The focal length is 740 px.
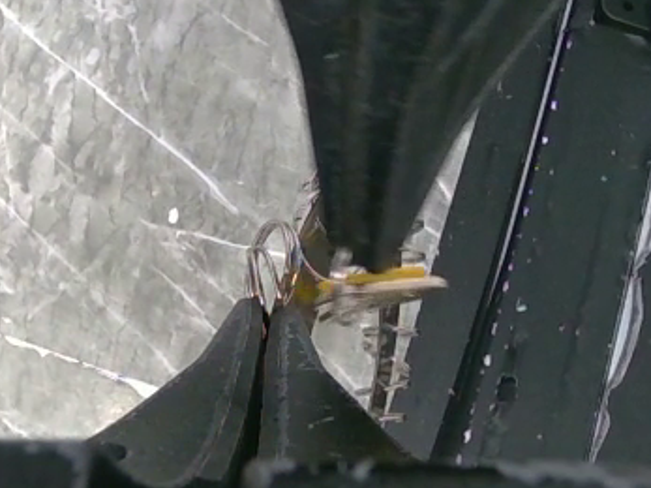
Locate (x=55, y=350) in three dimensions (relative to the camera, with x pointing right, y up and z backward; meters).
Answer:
(-0.133, -0.052, -0.357)

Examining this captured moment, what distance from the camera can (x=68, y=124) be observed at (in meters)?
0.379

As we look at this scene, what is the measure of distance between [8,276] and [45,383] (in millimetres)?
57

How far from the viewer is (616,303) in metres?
0.379

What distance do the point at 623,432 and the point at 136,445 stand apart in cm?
34.0

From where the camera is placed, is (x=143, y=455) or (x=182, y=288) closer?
(x=143, y=455)

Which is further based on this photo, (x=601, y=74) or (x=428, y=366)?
(x=601, y=74)

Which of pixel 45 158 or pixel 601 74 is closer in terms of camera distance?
pixel 45 158

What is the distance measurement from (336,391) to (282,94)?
1.015 ft

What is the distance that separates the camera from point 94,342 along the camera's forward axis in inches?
14.14

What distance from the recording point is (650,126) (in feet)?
1.308

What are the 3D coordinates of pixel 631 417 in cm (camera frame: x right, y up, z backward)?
(15.1, -8.6, -36.8)

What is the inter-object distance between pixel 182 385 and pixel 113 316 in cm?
27.7

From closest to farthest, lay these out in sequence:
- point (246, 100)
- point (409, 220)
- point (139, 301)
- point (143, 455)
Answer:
point (143, 455) → point (409, 220) → point (139, 301) → point (246, 100)

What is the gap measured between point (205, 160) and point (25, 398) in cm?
14.8

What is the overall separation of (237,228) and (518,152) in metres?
0.156

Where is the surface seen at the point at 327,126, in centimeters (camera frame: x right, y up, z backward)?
(0.0, 1.8, -11.3)

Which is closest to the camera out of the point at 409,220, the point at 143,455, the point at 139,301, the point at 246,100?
the point at 143,455

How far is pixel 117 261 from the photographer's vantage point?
0.367m

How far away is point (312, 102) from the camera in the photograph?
0.111 m

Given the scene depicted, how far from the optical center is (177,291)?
14.44 inches

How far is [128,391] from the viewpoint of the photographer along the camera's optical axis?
1.168ft

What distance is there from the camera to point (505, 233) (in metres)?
0.387
